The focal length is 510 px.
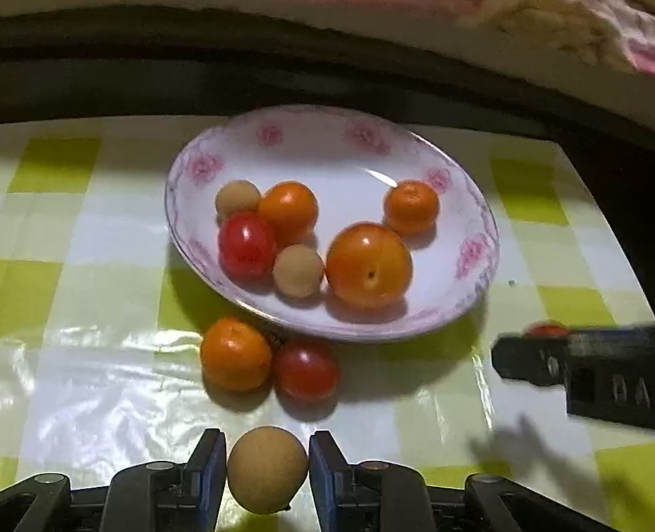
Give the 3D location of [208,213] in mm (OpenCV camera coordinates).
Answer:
(-66, -30, 280)

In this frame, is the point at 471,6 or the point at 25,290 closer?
the point at 25,290

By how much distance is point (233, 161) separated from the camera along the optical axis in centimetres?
31.0

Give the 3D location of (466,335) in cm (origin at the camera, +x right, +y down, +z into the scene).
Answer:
(7.7, 3.7, 27.3)

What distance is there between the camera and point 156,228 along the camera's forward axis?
28.3 cm

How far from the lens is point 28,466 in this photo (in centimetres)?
17.7

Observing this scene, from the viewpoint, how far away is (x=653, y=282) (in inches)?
19.83

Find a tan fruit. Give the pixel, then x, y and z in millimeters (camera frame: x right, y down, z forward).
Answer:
(267, 469), at (-16, 57, 135)

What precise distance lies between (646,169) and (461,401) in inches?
13.08

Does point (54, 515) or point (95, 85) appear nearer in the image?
point (54, 515)

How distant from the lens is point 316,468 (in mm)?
126

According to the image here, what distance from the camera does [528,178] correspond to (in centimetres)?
37.7

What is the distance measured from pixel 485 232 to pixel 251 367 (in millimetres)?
154

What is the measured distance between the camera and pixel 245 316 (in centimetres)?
25.3

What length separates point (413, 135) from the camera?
331mm

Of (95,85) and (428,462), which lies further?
(95,85)

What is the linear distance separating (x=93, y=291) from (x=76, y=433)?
80 millimetres

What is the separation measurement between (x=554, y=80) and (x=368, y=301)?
249mm
